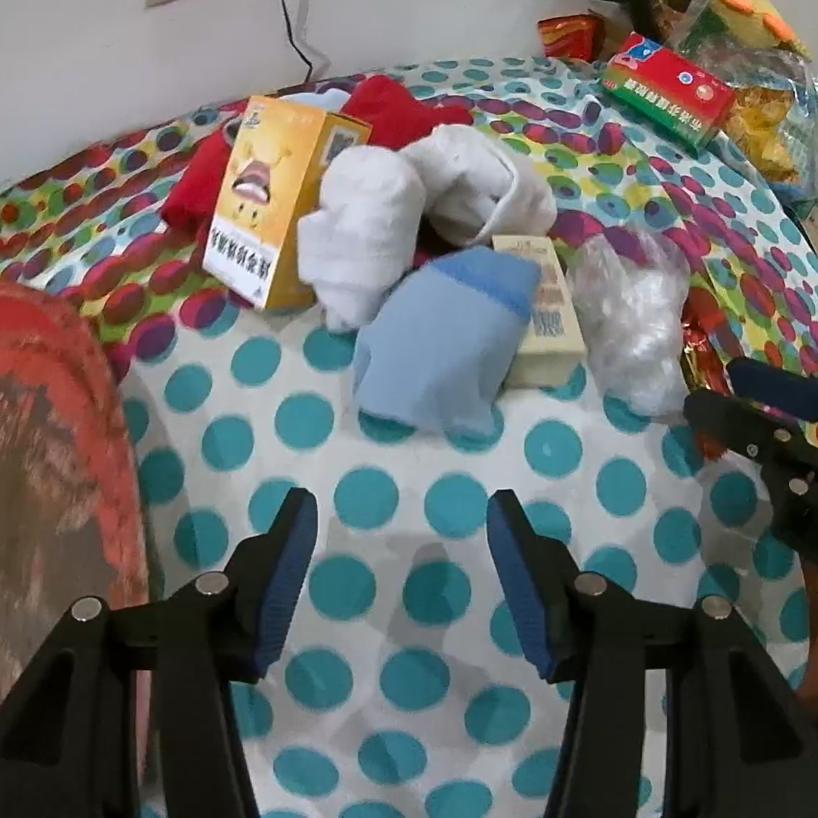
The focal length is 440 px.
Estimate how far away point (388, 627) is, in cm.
14.0
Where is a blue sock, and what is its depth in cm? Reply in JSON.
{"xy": [444, 330], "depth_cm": 15.0}
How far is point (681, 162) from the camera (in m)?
0.274
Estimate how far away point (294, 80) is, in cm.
31.0
